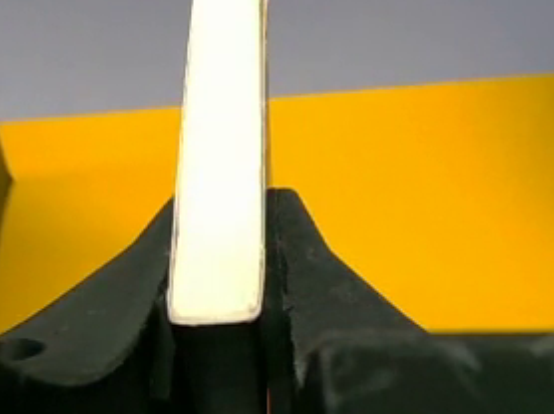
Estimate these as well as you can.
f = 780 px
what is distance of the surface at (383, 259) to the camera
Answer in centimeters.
Looks like 40.5 centimeters.

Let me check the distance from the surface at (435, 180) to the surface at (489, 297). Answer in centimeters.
Best guess: 8.1 centimeters.

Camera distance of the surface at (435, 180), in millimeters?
Approximately 452 millimeters.

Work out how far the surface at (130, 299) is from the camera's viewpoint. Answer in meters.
Looks like 0.091 meters.

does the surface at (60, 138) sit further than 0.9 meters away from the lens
No

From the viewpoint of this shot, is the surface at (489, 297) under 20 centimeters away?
No

